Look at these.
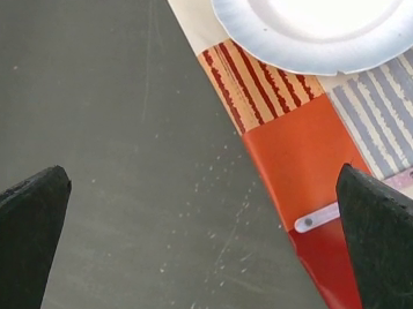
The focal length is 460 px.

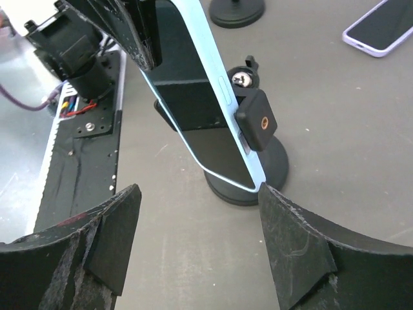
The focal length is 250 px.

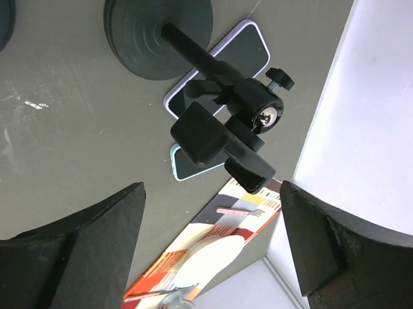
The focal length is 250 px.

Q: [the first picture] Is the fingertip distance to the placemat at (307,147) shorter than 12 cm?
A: No
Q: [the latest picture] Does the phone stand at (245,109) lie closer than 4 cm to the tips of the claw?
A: No
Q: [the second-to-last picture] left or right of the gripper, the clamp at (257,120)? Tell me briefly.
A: Compared with the jaws, the clamp at (257,120) is off to the right.
